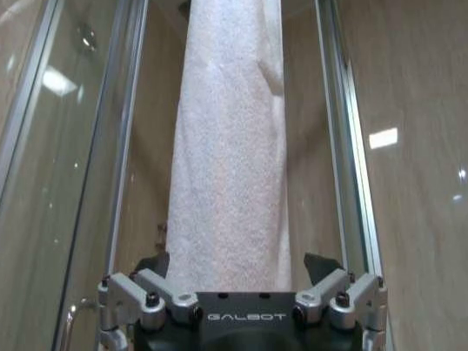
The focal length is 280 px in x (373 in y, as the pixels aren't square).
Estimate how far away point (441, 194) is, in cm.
92.7
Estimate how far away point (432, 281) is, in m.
0.869
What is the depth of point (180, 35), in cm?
159.3
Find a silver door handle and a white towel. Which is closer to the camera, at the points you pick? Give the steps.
Silver door handle: pixel (85, 304), depth ≈ 46.9 cm
White towel: pixel (229, 240), depth ≈ 36.7 cm
Comparison: 36.7 < 46.9
Closer: white towel
